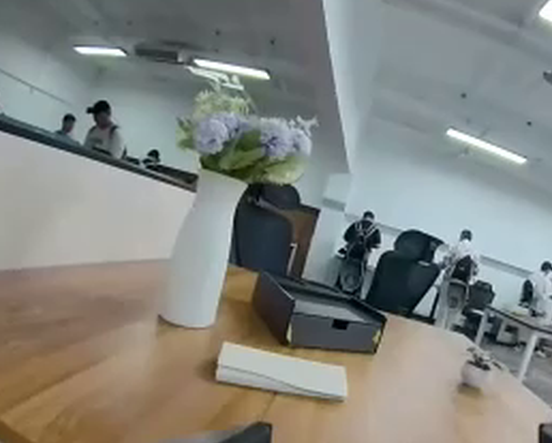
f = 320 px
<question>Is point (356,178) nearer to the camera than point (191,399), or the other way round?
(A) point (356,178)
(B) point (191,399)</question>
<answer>(B)</answer>
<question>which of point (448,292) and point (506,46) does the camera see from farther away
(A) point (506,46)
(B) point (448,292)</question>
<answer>(B)</answer>
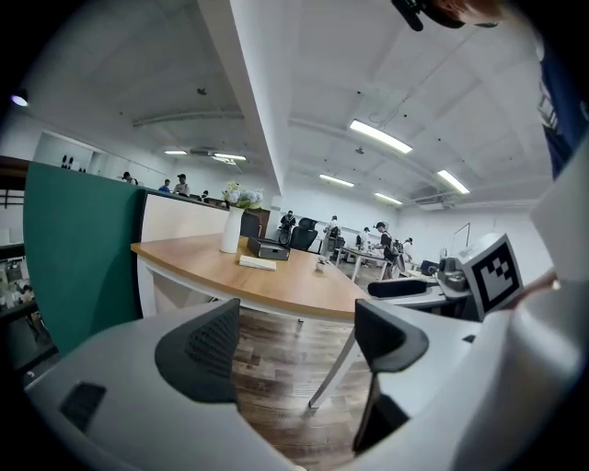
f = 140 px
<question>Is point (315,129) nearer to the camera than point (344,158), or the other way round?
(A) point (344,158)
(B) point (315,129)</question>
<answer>(B)</answer>
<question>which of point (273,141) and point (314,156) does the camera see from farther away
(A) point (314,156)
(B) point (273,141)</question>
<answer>(A)</answer>
